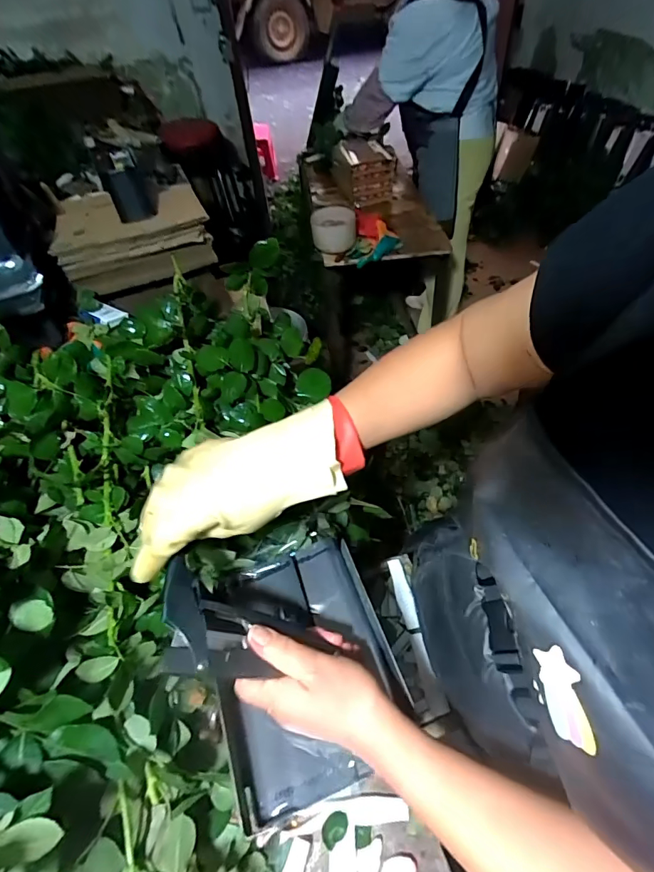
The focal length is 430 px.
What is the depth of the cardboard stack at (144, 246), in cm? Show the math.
Endpoints: (54, 252), (207, 215)
Real size ≈ 37.3 cm
Size in the image = sqrt((207 - 54)^2 + (252 - 215)^2) = 157 px
Depth = focal length * real size / size in the image = 430 * 37.3 / 157 = 102.2 cm
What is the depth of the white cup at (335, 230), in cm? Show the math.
Endpoints: (333, 205), (333, 255)
Real size ≈ 14.7 cm
Size in the image = 255 - 205 = 50 px
Depth = focal length * real size / size in the image = 430 * 14.7 / 50 = 126.4 cm
